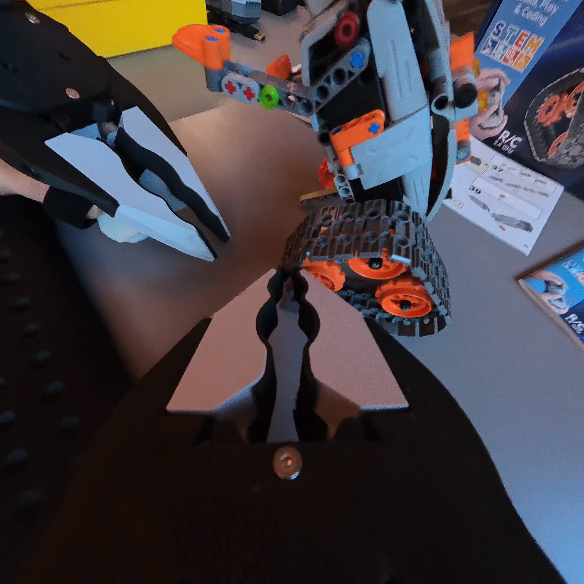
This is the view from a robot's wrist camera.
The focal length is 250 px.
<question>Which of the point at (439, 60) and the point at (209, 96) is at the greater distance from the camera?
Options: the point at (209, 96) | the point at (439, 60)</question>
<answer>the point at (209, 96)</answer>
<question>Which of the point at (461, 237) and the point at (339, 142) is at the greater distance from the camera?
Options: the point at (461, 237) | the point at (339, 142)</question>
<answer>the point at (461, 237)</answer>
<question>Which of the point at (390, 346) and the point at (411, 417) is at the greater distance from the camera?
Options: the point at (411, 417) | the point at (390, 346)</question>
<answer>the point at (390, 346)</answer>
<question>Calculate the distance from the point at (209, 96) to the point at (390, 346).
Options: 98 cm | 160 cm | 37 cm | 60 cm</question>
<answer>37 cm</answer>
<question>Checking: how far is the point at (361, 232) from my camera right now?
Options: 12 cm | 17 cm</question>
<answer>12 cm</answer>
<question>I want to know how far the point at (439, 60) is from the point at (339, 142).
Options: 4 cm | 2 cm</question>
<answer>4 cm</answer>
